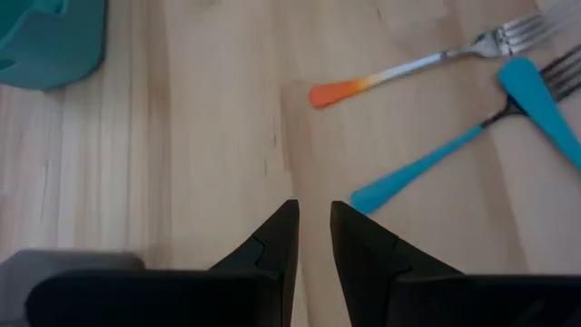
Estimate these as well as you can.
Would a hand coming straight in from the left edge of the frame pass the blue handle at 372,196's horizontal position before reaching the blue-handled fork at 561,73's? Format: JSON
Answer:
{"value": "yes"}
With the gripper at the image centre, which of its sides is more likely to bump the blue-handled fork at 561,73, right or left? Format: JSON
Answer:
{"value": "right"}
